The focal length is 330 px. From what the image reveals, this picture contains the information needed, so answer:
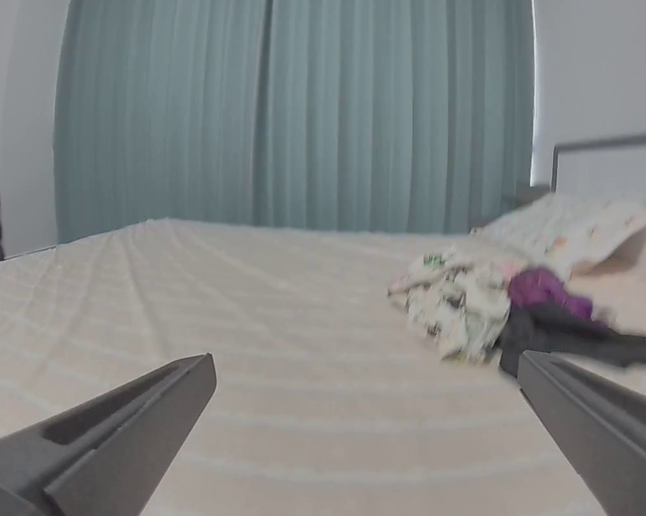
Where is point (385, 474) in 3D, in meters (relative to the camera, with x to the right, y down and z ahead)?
(0.059, 0.228, 0.317)

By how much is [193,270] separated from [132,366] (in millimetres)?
475

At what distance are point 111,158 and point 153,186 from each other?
41.1 cm

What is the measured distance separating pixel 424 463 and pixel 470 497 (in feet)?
0.208

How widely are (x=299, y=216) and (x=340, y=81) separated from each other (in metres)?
0.812

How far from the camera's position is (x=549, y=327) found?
1.666ft

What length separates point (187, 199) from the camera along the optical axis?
6.644 ft

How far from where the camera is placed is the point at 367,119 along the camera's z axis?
1.724 metres

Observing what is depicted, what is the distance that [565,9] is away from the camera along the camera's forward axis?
1043mm

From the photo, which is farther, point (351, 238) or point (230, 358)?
point (351, 238)

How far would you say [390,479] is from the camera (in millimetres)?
311

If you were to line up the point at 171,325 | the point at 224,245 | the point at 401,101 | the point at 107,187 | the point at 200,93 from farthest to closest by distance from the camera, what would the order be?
1. the point at 107,187
2. the point at 200,93
3. the point at 401,101
4. the point at 224,245
5. the point at 171,325

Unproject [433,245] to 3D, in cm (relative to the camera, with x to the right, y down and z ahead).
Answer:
(42.8, -4.0, 124.9)

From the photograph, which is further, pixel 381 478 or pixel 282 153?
pixel 282 153

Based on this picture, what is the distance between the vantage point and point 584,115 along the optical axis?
3.501ft

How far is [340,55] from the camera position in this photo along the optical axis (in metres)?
1.646

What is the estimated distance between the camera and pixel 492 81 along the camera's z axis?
61.37 inches

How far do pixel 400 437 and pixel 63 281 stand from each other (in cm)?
85.9

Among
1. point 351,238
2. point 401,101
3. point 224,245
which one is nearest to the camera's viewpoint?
point 224,245

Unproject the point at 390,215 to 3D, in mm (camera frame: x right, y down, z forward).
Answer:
(384, -240, 1851)

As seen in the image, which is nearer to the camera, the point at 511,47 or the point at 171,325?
the point at 171,325

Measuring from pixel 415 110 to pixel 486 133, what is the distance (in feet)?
1.431

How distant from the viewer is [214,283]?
0.841 m
